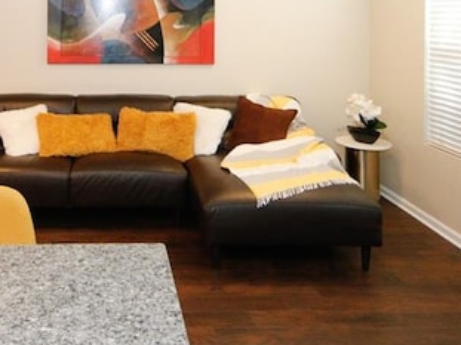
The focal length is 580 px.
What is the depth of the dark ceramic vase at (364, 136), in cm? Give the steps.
Endpoints: (347, 129), (381, 134)
Real size ≈ 27.5 cm
Size in pixels = √((381 - 347)² + (134 - 129)²) = 34 px
Depth = focal length × real size / size in pixels = 580 × 27.5 / 34 = 469.1 cm
